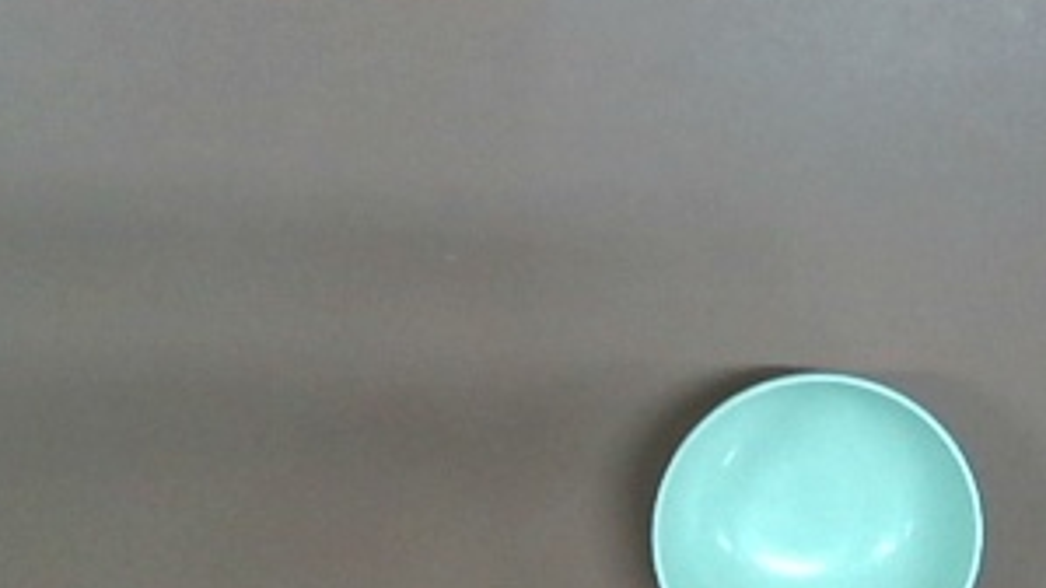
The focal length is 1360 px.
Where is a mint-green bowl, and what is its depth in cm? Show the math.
Position in the image: (820, 523)
Edges: (652, 535), (981, 535)
Apparent size = 981 - 652 = 329 px
Physical size ≈ 13.8 cm
Distance = focal length · physical size / apparent size = 1360 · 13.8 / 329 = 57.0 cm
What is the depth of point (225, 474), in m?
0.590
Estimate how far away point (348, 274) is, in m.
0.583
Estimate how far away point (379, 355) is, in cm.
58.7
